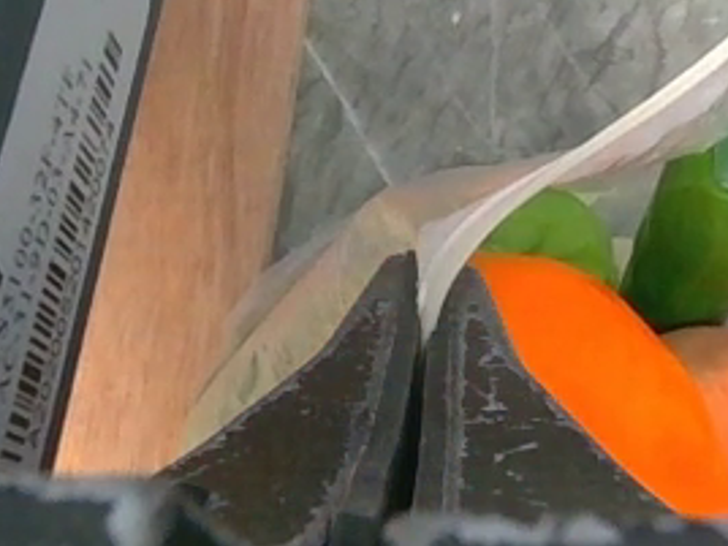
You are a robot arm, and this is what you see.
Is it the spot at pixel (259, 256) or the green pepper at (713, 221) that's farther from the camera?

The spot at pixel (259, 256)

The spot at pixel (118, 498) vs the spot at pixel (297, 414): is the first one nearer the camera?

Yes

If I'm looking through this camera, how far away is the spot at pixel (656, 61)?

15.4 inches

